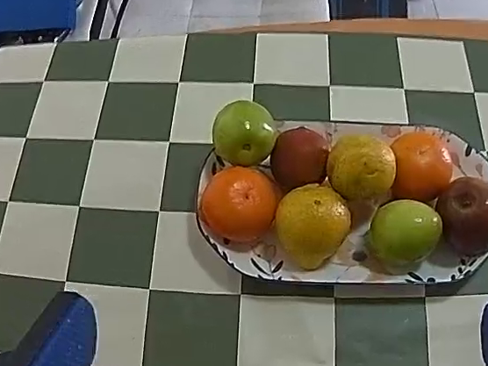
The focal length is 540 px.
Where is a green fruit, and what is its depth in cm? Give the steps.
Position in the image: (245, 133)
Endpoints: (244, 100), (244, 165)
Apparent size = 165 - 100 = 65 px
Actual size ≈ 5.6 cm
Depth = focal length × actual size / apparent size = 540 × 5.6 / 65 = 46.5 cm
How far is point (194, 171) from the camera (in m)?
0.512
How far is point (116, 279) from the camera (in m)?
0.454
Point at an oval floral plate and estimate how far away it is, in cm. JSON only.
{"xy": [260, 261], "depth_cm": 45.2}
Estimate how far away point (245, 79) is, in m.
0.573
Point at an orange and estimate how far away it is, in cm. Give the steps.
Position in the image: (240, 197)
Endpoints: (203, 193), (275, 213)
Apparent size = √((275 - 203)² + (213 - 193)²) = 75 px
Actual size ≈ 6.1 cm
Depth = focal length × actual size / apparent size = 540 × 6.1 / 75 = 43.9 cm
